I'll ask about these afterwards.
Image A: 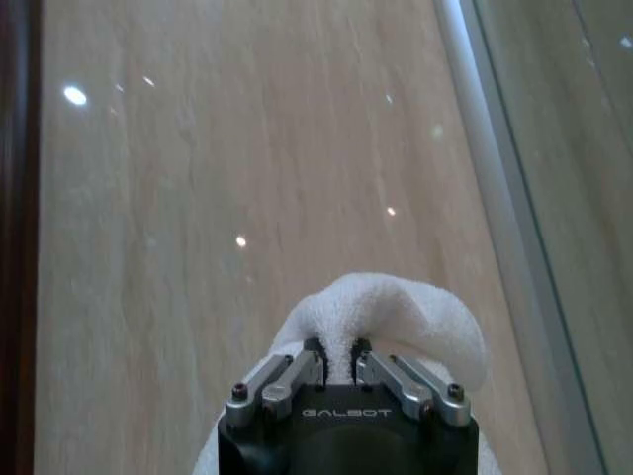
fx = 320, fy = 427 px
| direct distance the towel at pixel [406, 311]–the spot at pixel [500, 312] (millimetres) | 210 |
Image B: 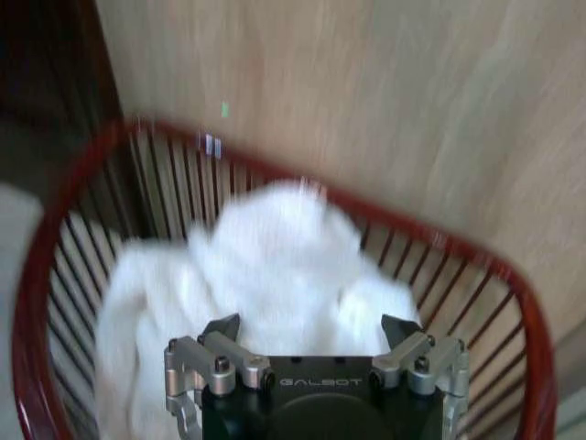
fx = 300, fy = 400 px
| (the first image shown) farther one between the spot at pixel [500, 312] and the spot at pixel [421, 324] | spot at pixel [500, 312] |
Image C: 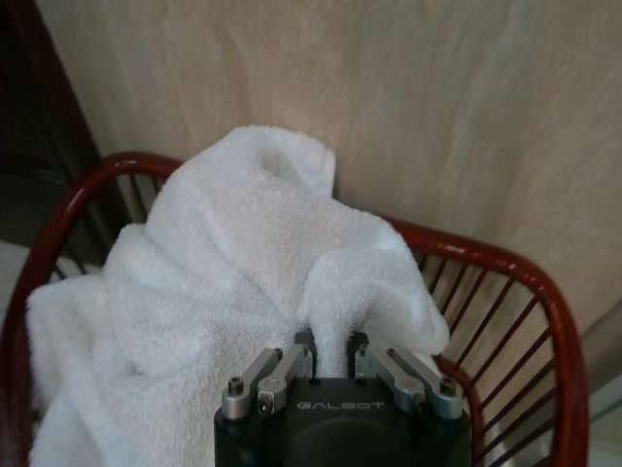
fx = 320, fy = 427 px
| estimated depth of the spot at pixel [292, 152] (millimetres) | 246 |
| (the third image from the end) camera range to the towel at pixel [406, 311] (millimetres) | 218 |
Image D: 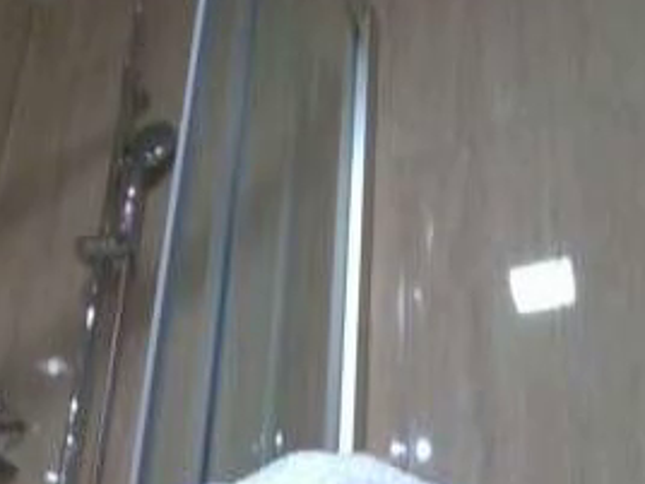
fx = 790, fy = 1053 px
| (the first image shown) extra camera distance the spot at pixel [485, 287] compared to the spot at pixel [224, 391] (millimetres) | 77 |
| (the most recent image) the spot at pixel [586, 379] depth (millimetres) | 1056 |
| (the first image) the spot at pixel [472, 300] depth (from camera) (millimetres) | 368 |
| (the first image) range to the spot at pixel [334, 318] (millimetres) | 204 |
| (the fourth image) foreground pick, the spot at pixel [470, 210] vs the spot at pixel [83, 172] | spot at pixel [470, 210] |
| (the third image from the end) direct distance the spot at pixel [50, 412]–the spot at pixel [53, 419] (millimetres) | 4 |
